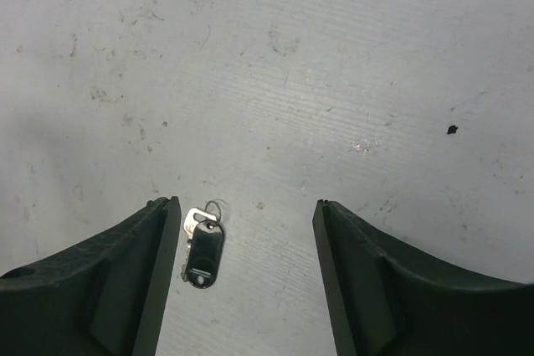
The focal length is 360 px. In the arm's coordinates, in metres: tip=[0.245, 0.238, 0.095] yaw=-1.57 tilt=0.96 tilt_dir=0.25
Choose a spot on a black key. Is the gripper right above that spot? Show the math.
Black key: at (203, 250)
Going straight down, the gripper lands at: (295, 195)
Offset right in the picture ≈ -0.065 m
Offset up in the picture ≈ -0.040 m
Picture right, in the arm's axes = (cos(yaw), sin(yaw)) = (cos(-1.57), sin(-1.57)) = (0.001, -1.000)
Picture up, in the arm's axes = (-sin(yaw), cos(yaw)) = (1.000, 0.001)
Move = offset right × picture right + offset up × picture up = -0.065 × (0.001, -1.000) + (-0.040) × (1.000, 0.001) = (-0.040, 0.065) m
New position = tip + move = (0.245, 0.238) + (-0.040, 0.065) = (0.205, 0.303) m
Distance to move = √((-0.040)² + 0.065²) = 0.076 m
Lined up (within 0.02 m)? 0.076 ≥ 0.02, so no
